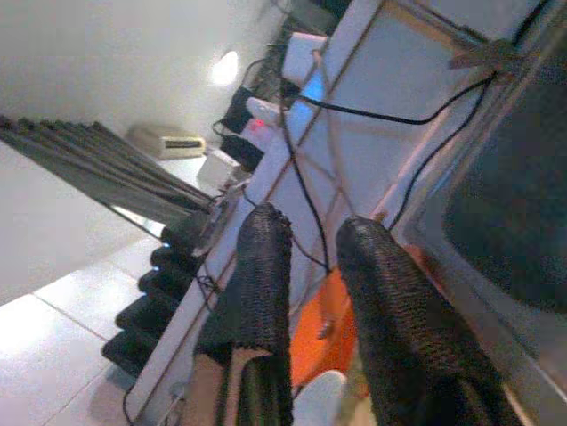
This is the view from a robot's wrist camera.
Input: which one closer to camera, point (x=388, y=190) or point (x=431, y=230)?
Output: Point (x=431, y=230).
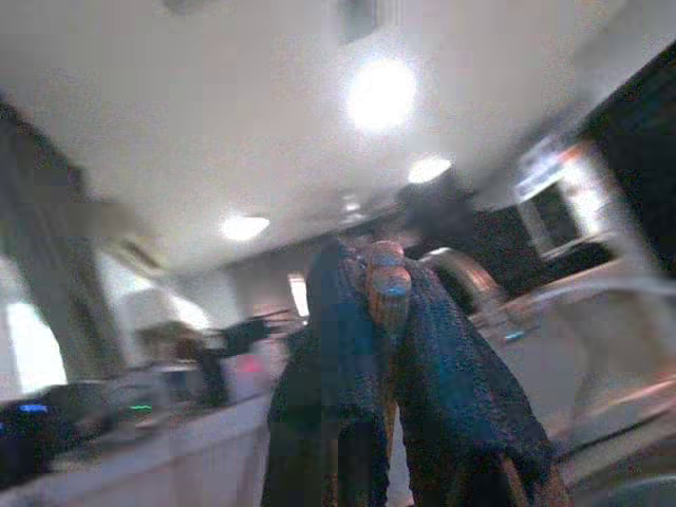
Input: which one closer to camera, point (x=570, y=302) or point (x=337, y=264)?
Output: Point (x=337, y=264).
